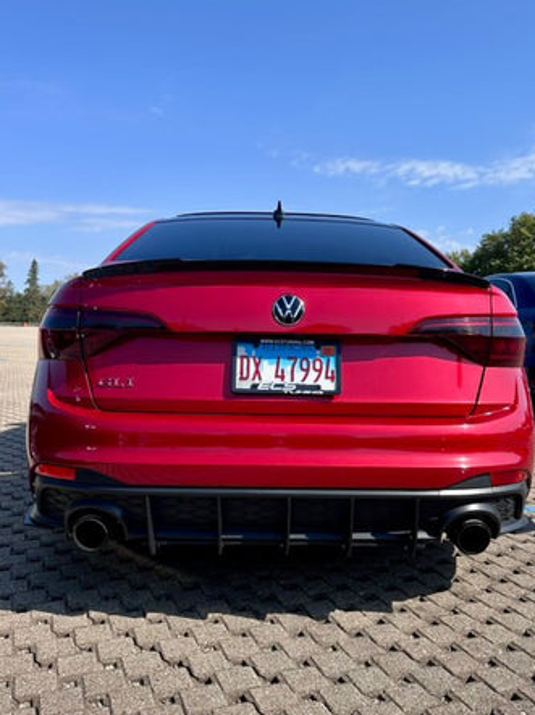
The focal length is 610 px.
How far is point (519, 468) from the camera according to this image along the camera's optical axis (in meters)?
2.19

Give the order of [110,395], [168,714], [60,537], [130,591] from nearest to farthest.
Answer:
[168,714] < [110,395] < [130,591] < [60,537]

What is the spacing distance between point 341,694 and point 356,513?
557mm

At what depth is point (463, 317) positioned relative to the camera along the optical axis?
2119mm

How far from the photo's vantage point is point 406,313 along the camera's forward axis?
2.08m

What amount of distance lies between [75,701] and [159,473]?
71 centimetres

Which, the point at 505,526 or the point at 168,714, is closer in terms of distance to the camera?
the point at 168,714

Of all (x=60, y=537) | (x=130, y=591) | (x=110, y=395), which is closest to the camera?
(x=110, y=395)

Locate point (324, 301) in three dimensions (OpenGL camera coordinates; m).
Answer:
(0.19, 0.19, -2.06)

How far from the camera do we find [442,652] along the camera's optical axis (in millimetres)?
2095

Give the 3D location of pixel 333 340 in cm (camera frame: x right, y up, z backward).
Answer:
(23, 6, -207)

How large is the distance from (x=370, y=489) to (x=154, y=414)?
781 millimetres

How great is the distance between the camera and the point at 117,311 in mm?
2093

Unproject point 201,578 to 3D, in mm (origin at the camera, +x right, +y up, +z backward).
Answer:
(-285, -954, -2623)

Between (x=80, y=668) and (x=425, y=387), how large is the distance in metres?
1.48

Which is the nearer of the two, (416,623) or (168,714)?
(168,714)

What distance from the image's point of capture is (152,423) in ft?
6.81

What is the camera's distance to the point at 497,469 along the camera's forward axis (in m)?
2.13

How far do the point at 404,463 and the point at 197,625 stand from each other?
3.22ft

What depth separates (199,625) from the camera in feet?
7.39

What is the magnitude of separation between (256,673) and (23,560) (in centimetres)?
144

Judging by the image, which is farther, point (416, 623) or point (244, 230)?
point (244, 230)

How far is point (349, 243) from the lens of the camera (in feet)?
8.95
